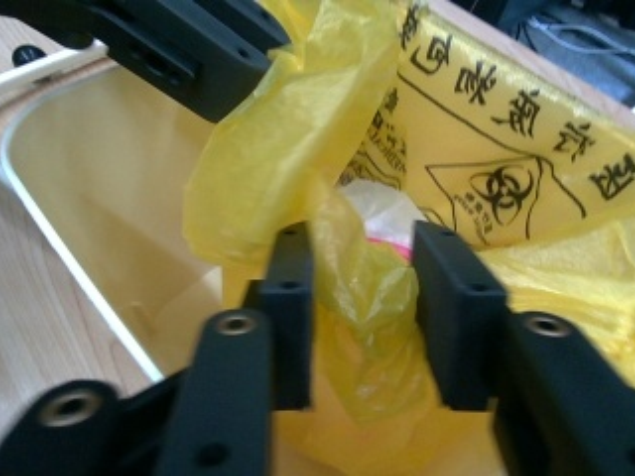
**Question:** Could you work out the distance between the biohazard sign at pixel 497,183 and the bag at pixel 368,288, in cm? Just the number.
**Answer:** 10.3

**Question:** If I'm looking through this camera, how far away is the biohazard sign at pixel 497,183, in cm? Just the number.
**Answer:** 17.1

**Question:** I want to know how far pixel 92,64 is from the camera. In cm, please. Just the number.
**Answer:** 36.3

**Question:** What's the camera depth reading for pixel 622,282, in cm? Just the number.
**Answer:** 9.9

